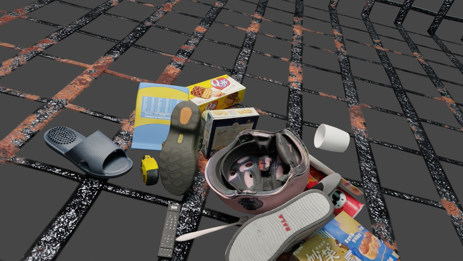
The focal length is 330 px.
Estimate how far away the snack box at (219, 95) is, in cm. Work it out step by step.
Edge pixels: (190, 101), (242, 84)
Actual size across the line of sight ≈ 19.2 cm
Size in pixels = √((242 − 190)² + (101 − 84)²) = 55 px
Distance = focal length × actual size / size in pixels = 330 × 19.2 / 55 = 115.2 cm
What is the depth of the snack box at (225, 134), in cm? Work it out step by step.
Edge pixels: (200, 150), (258, 113)
Actual size across the line of sight ≈ 19.8 cm
Size in pixels = √((258 − 200)² + (150 − 113)²) = 69 px
Distance = focal length × actual size / size in pixels = 330 × 19.8 / 69 = 94.7 cm
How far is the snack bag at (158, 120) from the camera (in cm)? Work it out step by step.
Edge pixels: (164, 84), (157, 150)
Actual size across the line of sight ≈ 20.0 cm
Size in pixels = √((164 − 157)² + (150 − 84)²) = 66 px
Distance = focal length × actual size / size in pixels = 330 × 20.0 / 66 = 100.0 cm
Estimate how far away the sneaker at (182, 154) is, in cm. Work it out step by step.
Edge pixels: (185, 100), (173, 195)
Actual size across the line of sight ≈ 25.1 cm
Size in pixels = √((185 − 173)² + (195 − 100)²) = 96 px
Distance = focal length × actual size / size in pixels = 330 × 25.1 / 96 = 86.3 cm
